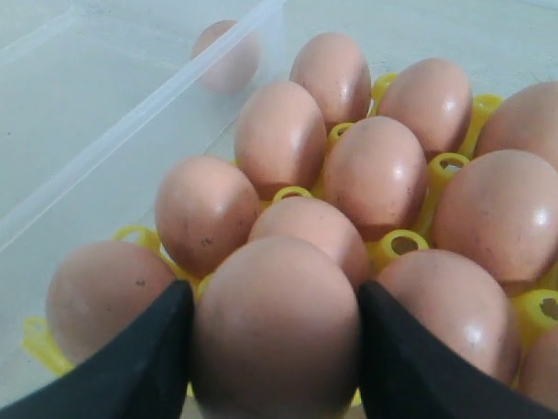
What is the distance between the camera and the spot at x=521, y=281?
[1] 3 in [2] 6 in
Answer: [2]
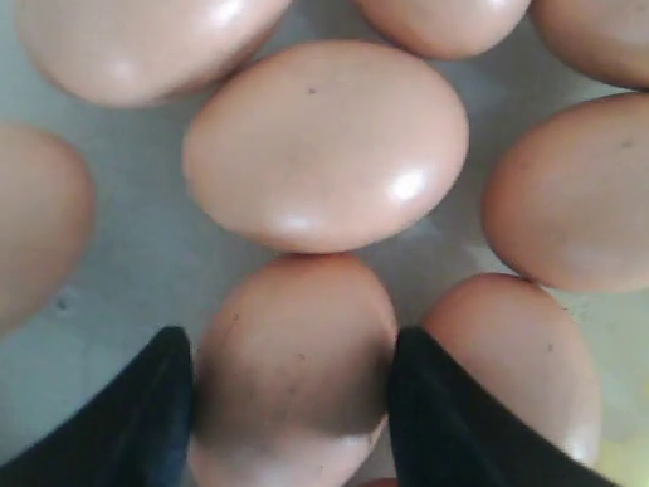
What is the distance between the camera and the spot at x=40, y=349? Use inches. A rough figure will do.
Answer: 6 in
